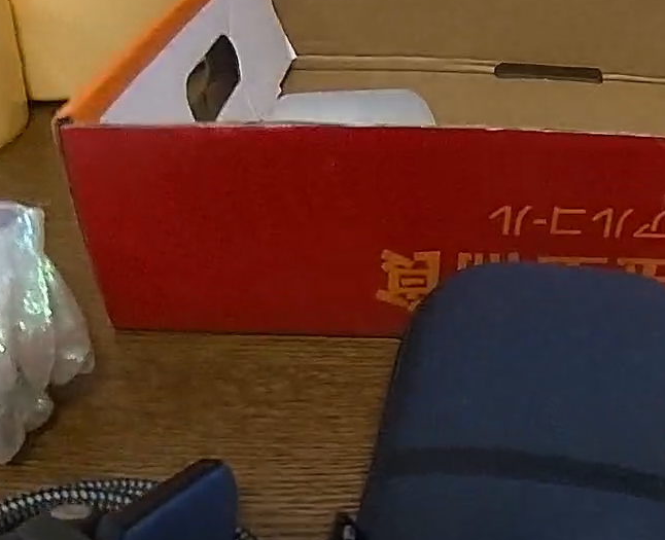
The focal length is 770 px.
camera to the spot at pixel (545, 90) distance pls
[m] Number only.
0.383

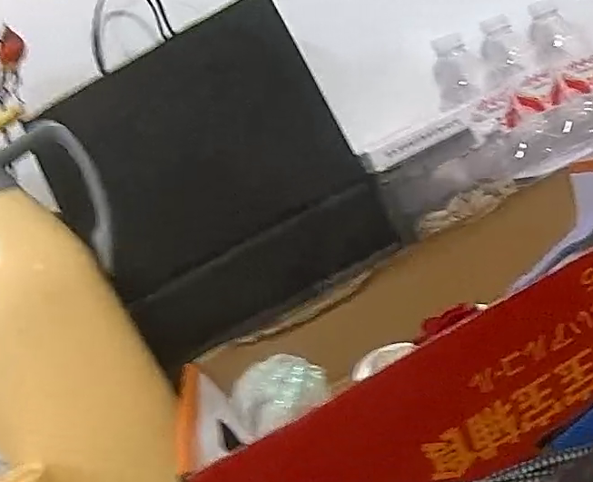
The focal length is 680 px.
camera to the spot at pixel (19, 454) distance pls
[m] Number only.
0.428

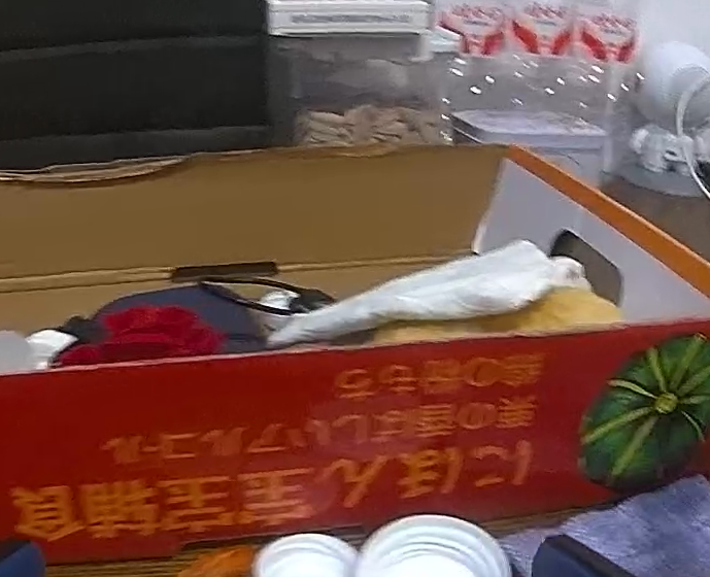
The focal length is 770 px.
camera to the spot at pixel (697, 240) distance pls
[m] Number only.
0.524

